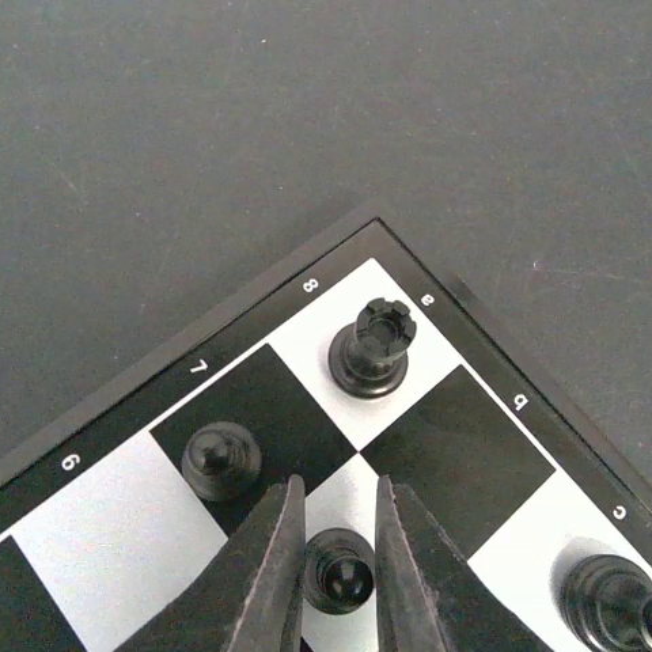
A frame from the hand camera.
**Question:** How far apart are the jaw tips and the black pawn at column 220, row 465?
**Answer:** About 2.4cm.

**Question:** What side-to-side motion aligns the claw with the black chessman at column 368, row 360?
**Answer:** 0.5cm right.

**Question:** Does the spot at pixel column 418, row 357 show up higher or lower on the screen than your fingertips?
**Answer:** Higher.

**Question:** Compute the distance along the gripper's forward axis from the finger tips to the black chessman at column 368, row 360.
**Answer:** About 1.7cm.

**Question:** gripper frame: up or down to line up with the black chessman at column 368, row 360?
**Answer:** Up.

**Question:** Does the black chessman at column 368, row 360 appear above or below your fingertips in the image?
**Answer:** Above.

